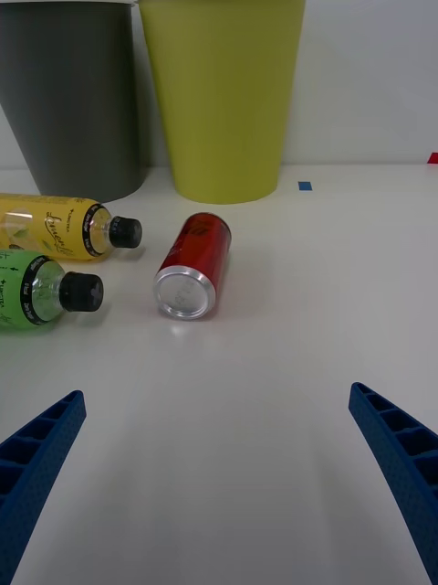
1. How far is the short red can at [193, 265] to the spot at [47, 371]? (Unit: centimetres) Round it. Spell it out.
Thirteen centimetres.
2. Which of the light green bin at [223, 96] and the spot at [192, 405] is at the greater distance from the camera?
The light green bin at [223, 96].
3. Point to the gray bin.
[73, 96]
